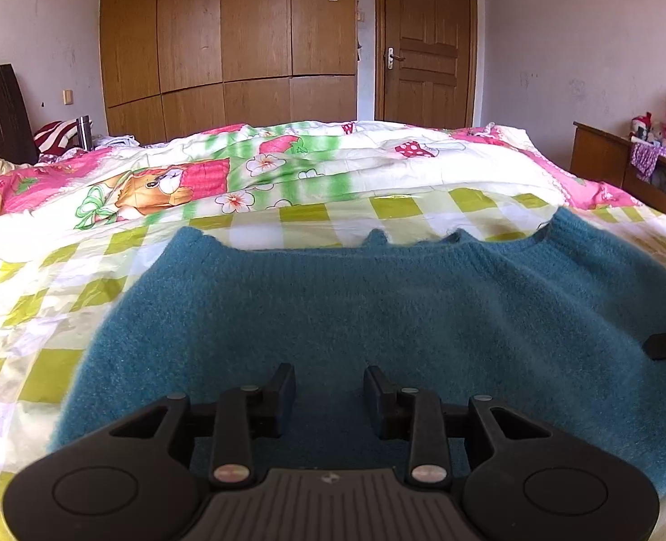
The camera is separated from the point at (440, 41) by 2.21 m.
The point at (322, 412) lies at a distance from the point at (246, 18) of about 2.19 m.
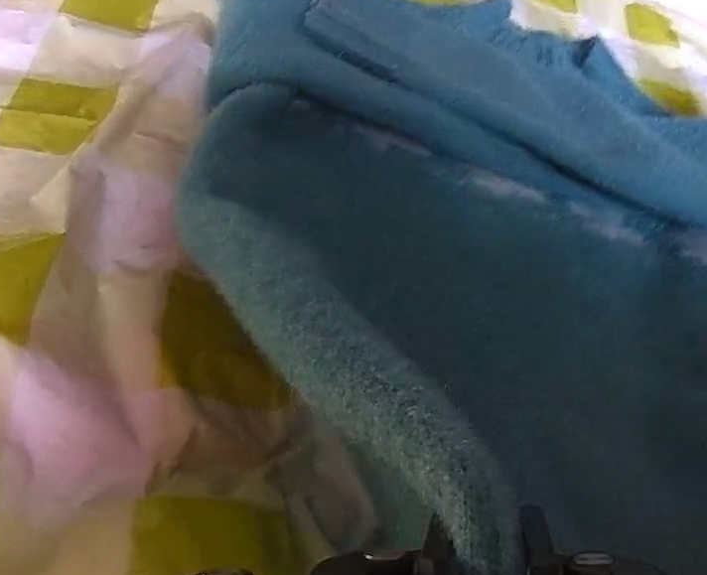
The camera is separated from the point at (6, 436) by 0.22 m.
The point at (17, 47) lies at a distance from the point at (326, 485) of about 0.28 m.
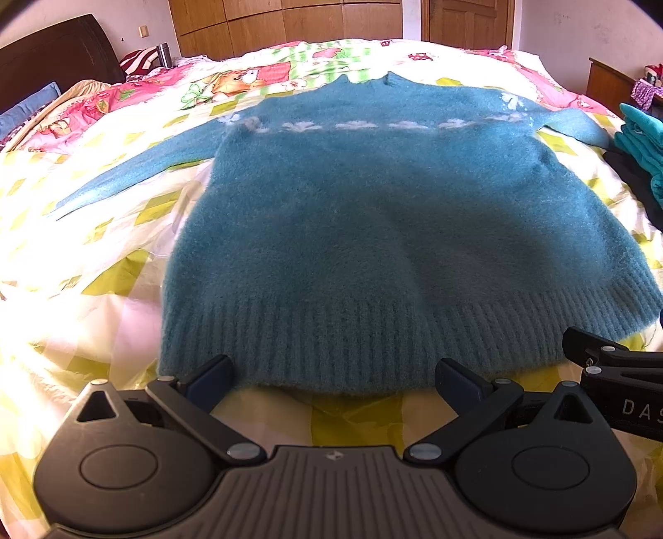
The camera is separated from the point at (315, 153) by 0.32 m.
The point at (315, 153) lies at a distance from the point at (530, 179) of about 0.24 m.
